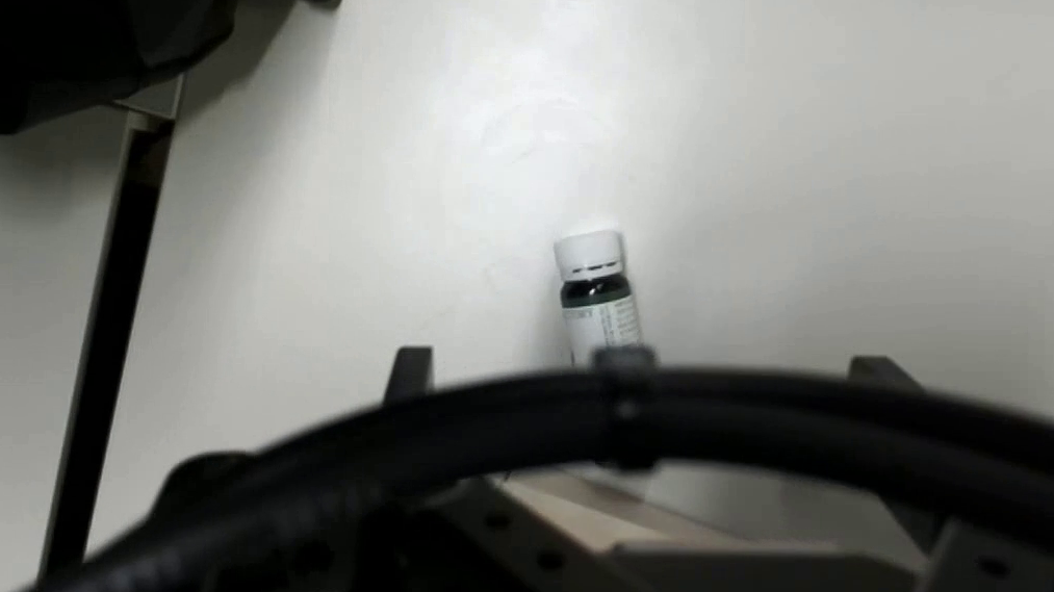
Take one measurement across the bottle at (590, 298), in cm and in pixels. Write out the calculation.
Physical size: about 2.4 cm
Edges: (561, 304), (630, 291)
Size in the image = sqrt((630 - 561)^2 + (304 - 291)^2) = 70 px
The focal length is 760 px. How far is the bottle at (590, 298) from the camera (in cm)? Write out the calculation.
Distance = focal length * physical size / size in the image = 760 * 2.4 / 70 = 26.1 cm
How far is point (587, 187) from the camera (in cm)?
27.1
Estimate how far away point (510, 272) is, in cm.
27.9
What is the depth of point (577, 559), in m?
0.085
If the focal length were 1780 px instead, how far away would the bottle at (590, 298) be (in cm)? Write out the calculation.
Distance = focal length * physical size / size in the image = 1780 * 2.4 / 70 = 61.0 cm
